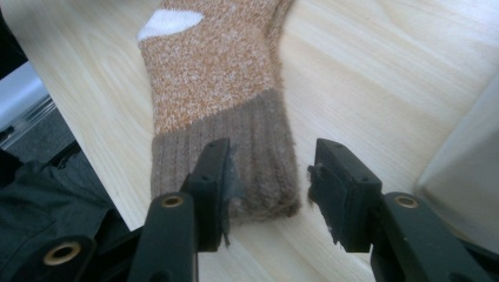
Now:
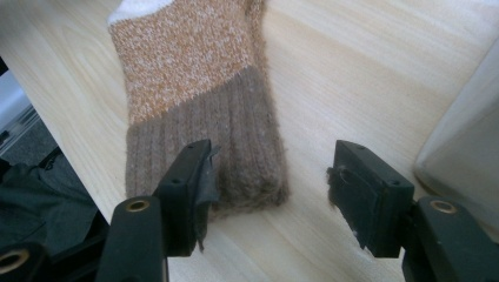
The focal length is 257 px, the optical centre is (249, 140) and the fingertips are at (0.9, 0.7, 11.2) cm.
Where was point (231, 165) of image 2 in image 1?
[252, 178]
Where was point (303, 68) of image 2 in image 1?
[315, 90]
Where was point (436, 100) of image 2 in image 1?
[436, 128]
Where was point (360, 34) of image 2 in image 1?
[370, 62]
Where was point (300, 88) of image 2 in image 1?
[313, 109]
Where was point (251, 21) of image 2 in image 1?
[269, 44]
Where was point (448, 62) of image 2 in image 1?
[449, 94]
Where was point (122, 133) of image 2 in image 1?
[144, 140]
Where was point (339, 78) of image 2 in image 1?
[349, 101]
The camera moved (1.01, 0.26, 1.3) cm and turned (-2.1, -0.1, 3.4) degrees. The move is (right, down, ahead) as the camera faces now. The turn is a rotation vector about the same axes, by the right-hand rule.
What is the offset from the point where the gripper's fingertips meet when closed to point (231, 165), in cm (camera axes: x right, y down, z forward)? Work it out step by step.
Match in image 1: (252, 178)
Lens distortion: small
Corrected for the turn = (252, 178) rotated by (2.1, 0.1, -3.4) degrees = (254, 168)
Parallax in x = 254 - 231 = 23 px
Pixels from centre = 254 - 249 = 5 px
Depth = (focal length * move right - pixels from centre * move ahead) / parallax = (257 * 1.01 - 5 * 1.3) / 23 = (259.57 - 6.5) / 23 = 253.07 / 23 = 11.0 cm
Right of the camera = (x - centre x) * depth / focal length = (231 - 249) * 11.0 / 257 = -0.8 cm
Down from the camera = (y - centre y) * depth / focal length = (165 - 140) * 11.0 / 257 = 1.1 cm
Offset = (right, down, depth) - fingertips = (-0.8, 1.1, 11.0) - (0.9, 0.7, 11.2) = (-1.7, 0.4, -0.2) cm
Would closing now pinch that exact spot? yes
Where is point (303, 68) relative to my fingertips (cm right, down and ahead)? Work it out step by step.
Match in image 1: (315, 90)
Lens distortion: small
Corrected for the turn = (315, 90) rotated by (2.1, 0.1, -3.4) degrees = (313, 76)
Parallax in x = 313 - 303 = 10 px
Pixels from centre = 313 - 249 = 64 px
Depth = (focal length * move right - pixels from centre * move ahead) / parallax = (257 * 1.01 - 64 * 1.3) / 10 = (259.57 - 83.2) / 10 = 176.37 / 10 = 17.6 cm
Right of the camera = (x - centre x) * depth / focal length = (303 - 249) * 17.6 / 257 = 3.7 cm
Down from the camera = (y - centre y) * depth / focal length = (68 - 140) * 17.6 / 257 = -4.9 cm
Offset = (right, down, depth) - fingertips = (3.7, -4.9, 17.6) - (0.9, 0.7, 11.2) = (2.8, -5.6, 6.4) cm
Would closing now pinch that exact spot? no
